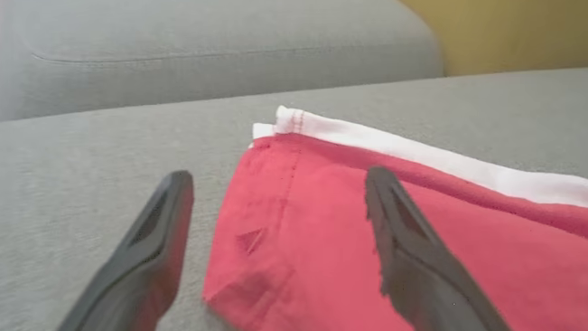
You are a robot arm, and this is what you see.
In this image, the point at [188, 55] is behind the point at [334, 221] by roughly 9.3 inches.
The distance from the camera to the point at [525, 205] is 8.4 inches.
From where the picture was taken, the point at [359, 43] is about 21.3 inches away.
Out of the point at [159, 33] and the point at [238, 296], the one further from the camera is the point at [159, 33].
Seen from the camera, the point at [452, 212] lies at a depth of 8.4 inches.
